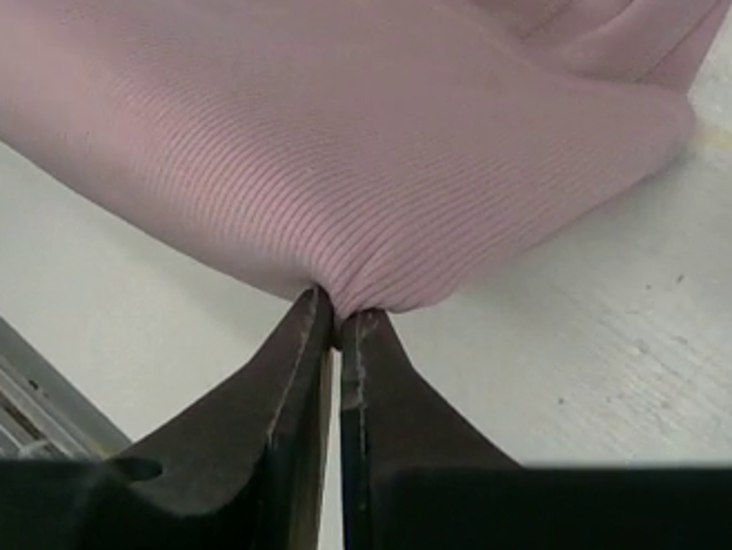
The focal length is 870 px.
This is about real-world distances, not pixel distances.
Operator: Please estimate how far pixel (47,252) lies from pixel (572,457).
Robot: roughly 10.2 in
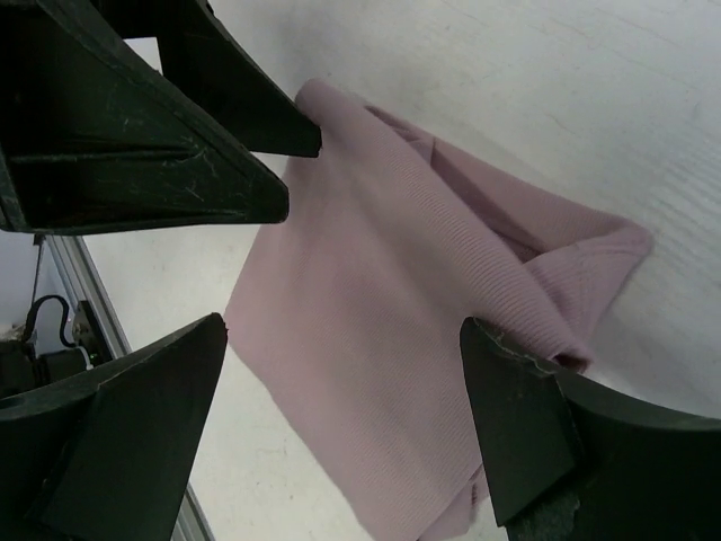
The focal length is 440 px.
Operator: Please estimate how far pixel (665,317) lies from pixel (358,168).
Robot: roughly 5.6 in
